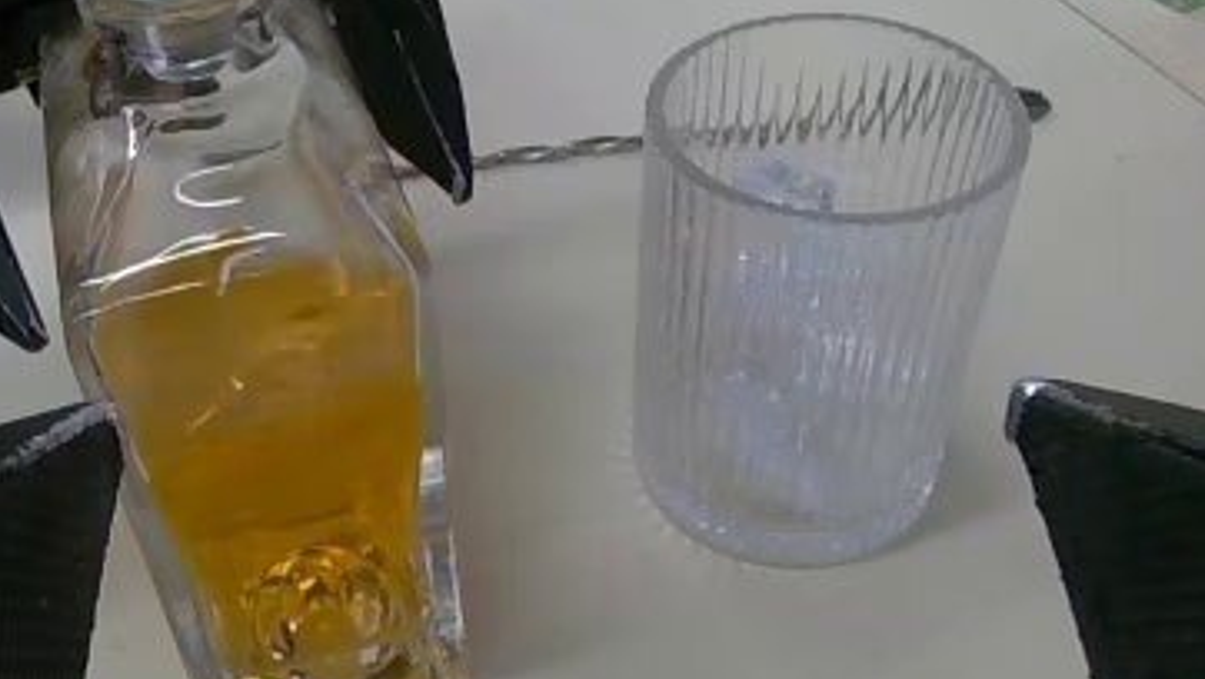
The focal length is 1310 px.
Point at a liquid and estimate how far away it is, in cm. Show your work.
Location: (257, 374)
Opposite edges: (150, 495), (422, 444)
Size in the image = √((422 − 150)² + (495 − 444)²) = 277 px
Actual size ≈ 4.3 cm
Distance = focal length × actual size / size in the image = 1310 × 4.3 / 277 = 20.3 cm
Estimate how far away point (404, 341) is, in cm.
19.6
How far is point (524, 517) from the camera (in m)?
0.292
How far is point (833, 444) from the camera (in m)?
0.253
